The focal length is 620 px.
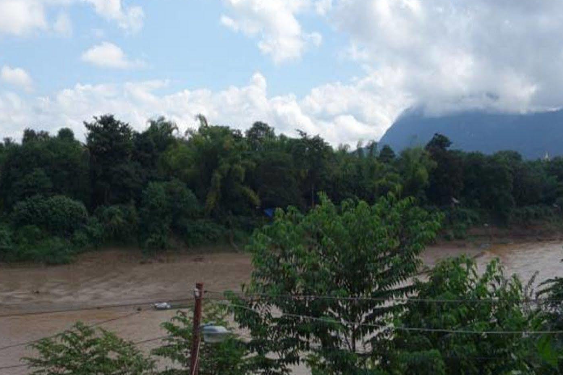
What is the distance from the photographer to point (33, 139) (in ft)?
148

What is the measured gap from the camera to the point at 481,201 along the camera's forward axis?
57.6 m

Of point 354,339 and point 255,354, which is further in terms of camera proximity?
point 255,354

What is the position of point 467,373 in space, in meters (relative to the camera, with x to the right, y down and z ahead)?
(2.81, 2.83, 9.76)

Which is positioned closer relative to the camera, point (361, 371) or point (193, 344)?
point (193, 344)

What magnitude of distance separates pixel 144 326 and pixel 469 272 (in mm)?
17021

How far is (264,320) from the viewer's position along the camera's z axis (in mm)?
10069

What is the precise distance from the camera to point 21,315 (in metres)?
27.0

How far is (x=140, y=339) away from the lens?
2210 centimetres

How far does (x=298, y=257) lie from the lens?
999 centimetres

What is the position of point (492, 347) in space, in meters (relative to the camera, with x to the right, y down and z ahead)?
(3.15, 2.39, 9.62)

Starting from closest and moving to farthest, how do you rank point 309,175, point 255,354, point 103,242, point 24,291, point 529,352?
1. point 529,352
2. point 255,354
3. point 24,291
4. point 103,242
5. point 309,175

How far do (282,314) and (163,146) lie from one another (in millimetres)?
38474

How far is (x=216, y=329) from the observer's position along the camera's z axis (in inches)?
265

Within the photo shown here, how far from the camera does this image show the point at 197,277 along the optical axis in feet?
121

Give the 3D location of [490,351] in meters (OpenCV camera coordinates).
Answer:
(3.12, 2.45, 9.61)

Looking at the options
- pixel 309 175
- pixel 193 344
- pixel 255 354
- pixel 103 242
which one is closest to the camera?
pixel 193 344

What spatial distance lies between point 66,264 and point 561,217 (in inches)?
1839

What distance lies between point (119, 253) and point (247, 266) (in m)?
8.47

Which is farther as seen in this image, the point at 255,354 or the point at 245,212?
the point at 245,212

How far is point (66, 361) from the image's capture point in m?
11.8

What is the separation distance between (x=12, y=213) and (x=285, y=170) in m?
18.8

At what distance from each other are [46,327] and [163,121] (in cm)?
2689
